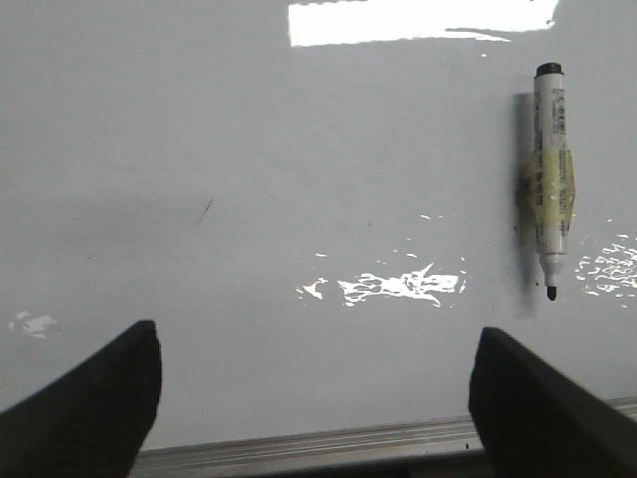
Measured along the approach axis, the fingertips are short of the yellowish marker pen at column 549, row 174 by 16 cm.
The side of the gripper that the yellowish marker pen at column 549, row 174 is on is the right.
